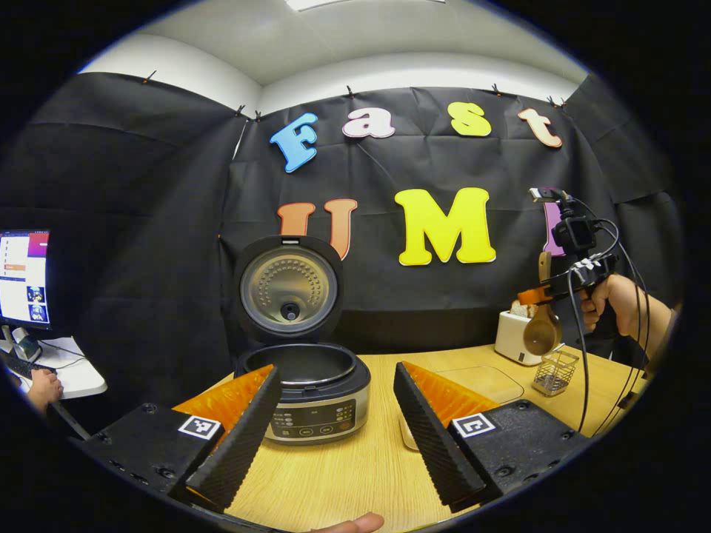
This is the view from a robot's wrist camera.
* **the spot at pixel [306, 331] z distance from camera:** 43 cm
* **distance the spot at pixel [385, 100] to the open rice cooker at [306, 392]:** 116 cm
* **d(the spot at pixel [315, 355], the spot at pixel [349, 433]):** 18 cm
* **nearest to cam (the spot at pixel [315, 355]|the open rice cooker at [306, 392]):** The open rice cooker at [306, 392]
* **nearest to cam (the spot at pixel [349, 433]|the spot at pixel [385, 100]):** The spot at pixel [349, 433]
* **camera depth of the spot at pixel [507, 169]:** 63 cm
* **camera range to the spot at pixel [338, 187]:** 81 cm
